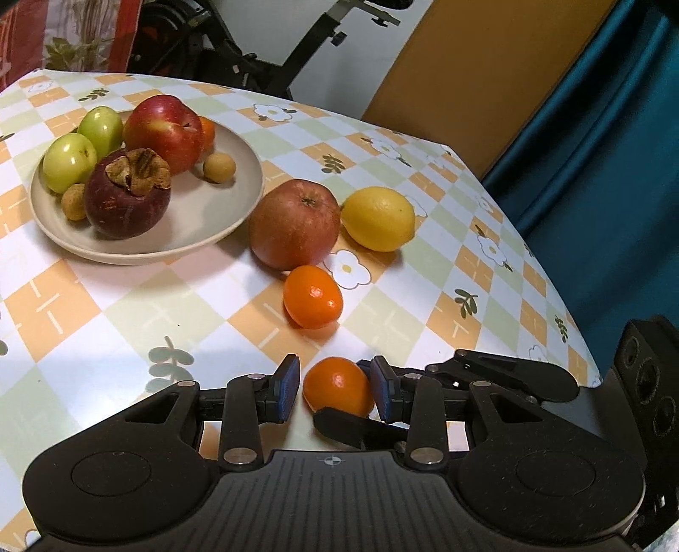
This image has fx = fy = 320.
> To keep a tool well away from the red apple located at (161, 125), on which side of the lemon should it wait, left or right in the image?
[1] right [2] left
[1] right
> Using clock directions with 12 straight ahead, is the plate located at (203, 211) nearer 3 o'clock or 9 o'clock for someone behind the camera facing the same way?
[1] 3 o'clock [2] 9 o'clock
[2] 9 o'clock
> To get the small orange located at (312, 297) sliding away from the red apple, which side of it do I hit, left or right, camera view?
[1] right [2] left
[2] left
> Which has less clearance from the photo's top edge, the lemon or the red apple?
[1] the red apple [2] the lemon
[1] the red apple
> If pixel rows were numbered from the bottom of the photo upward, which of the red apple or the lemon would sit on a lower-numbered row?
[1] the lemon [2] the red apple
[1] the lemon
